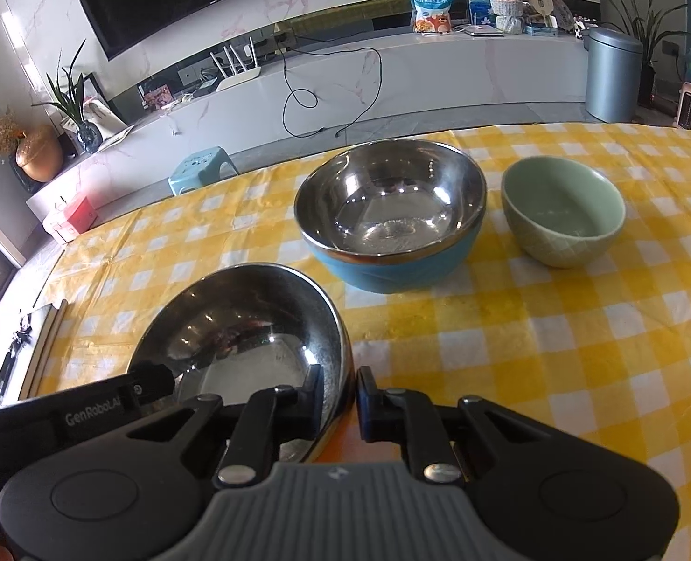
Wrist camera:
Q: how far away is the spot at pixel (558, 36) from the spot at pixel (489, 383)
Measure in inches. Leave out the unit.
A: 59.5
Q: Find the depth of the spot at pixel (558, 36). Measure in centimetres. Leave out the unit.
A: 94.7
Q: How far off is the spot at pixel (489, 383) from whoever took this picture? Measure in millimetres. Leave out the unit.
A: 180
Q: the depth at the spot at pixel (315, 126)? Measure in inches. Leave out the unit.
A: 49.8
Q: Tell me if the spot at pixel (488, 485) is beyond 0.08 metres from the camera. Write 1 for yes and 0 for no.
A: 0
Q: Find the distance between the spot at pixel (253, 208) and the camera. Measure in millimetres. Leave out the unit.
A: 348
